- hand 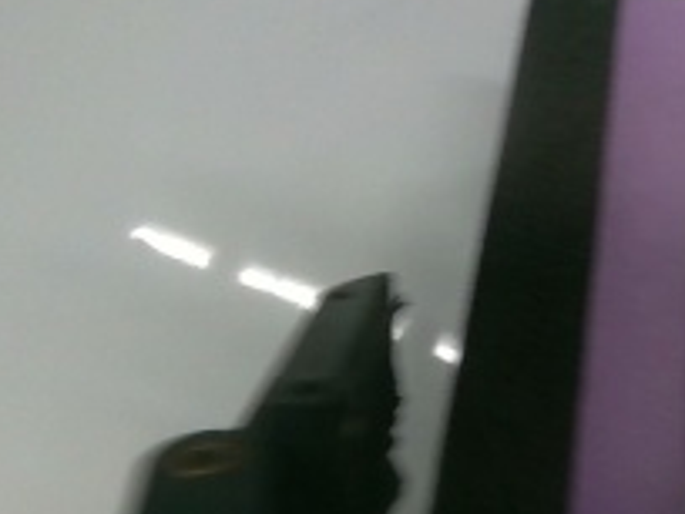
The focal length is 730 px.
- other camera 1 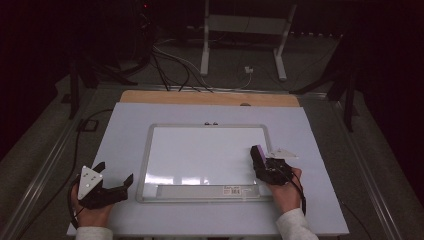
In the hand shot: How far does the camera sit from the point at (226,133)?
17.7 cm

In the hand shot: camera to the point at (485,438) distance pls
8.6 cm

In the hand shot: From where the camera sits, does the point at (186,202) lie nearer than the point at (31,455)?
no

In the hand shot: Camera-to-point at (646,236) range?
8.5 cm

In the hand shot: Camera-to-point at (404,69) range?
18.0 cm

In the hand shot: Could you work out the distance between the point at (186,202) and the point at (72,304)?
3.1 cm

